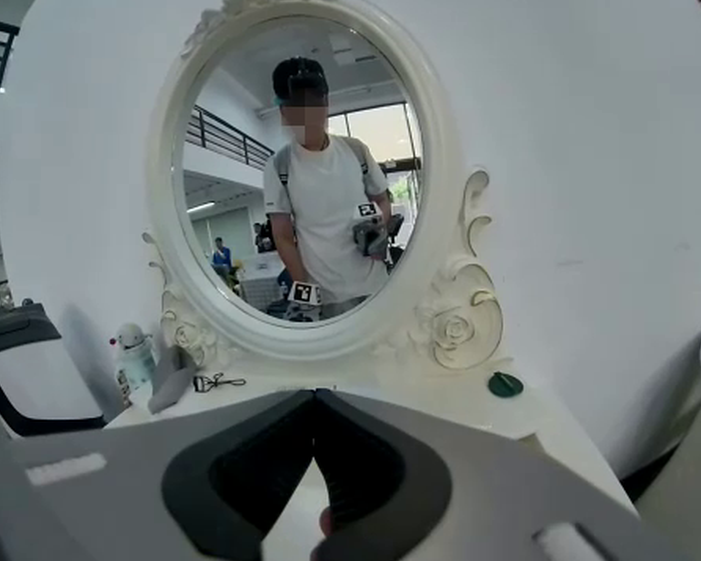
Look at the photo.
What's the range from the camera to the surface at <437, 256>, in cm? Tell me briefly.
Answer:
From the viewpoint of this photo, the surface at <437, 256> is 33.1 cm away.
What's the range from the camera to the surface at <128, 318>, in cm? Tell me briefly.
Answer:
From the viewpoint of this photo, the surface at <128, 318> is 44.4 cm away.
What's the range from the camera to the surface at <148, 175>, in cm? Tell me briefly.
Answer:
From the viewpoint of this photo, the surface at <148, 175> is 33.5 cm away.
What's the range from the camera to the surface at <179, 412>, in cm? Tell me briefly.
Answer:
From the viewpoint of this photo, the surface at <179, 412> is 32.4 cm away.
